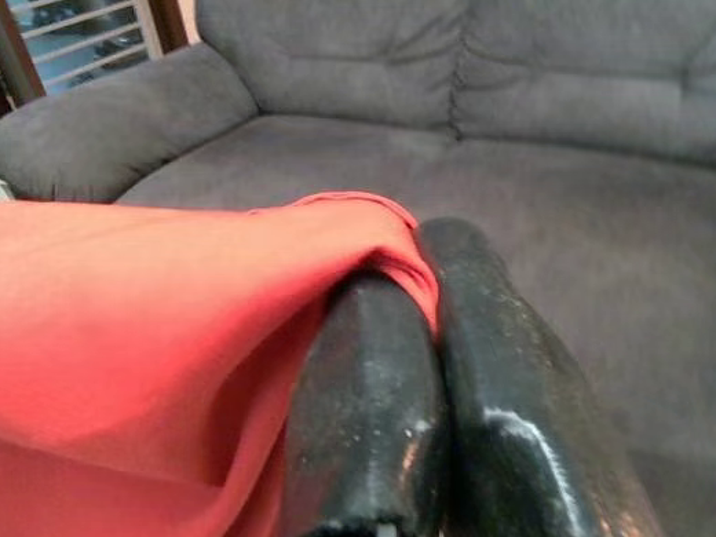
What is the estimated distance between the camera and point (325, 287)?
7.0 cm

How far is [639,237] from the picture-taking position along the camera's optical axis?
722mm

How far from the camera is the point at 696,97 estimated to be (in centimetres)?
87.4

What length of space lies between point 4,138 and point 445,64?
798 mm

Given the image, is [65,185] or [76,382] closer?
[76,382]

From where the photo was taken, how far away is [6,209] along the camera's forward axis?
126 millimetres

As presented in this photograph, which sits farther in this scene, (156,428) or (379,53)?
(379,53)

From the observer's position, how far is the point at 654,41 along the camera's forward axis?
88.0cm

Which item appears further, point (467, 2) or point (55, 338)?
point (467, 2)

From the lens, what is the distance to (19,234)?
101 millimetres

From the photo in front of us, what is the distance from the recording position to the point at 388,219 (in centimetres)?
7.9

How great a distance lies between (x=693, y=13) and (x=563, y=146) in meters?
0.257

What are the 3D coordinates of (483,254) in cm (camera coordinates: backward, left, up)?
(-7.8, -1.7, 0.2)

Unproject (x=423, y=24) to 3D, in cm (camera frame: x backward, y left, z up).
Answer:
(-105.1, -12.3, 46.1)

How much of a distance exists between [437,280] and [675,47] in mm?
992

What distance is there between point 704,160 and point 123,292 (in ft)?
3.308

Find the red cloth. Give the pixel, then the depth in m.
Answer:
(88, 340), 0.074 m

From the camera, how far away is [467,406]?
2.29 inches
